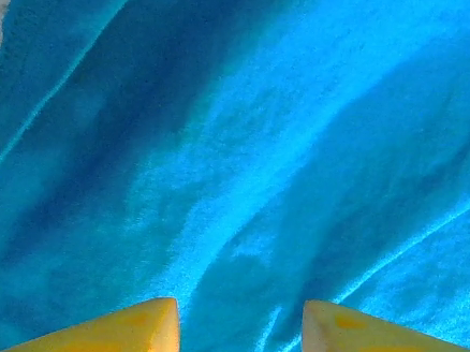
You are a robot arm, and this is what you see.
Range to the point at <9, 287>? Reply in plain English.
Looking through the camera, the point at <9, 287> is about 13.0 centimeters away.
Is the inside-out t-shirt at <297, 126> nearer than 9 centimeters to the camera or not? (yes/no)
no
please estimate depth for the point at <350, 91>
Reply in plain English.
The picture puts the point at <350, 91> at a depth of 14.9 centimeters.
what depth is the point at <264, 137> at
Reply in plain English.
The estimated depth of the point at <264, 137> from the camera is 14.1 centimeters.
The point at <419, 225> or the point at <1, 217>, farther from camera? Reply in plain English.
From the camera's viewpoint, the farther of the point at <419, 225> and the point at <1, 217> is the point at <419, 225>.
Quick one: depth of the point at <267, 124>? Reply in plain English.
Looking through the camera, the point at <267, 124> is about 14.0 centimeters away.
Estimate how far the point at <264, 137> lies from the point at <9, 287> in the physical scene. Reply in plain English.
The vector from the point at <9, 287> to the point at <264, 137> has a length of 9.4 centimeters.
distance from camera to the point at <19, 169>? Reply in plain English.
From where the picture was taken, the point at <19, 169> is about 12.2 centimeters away.
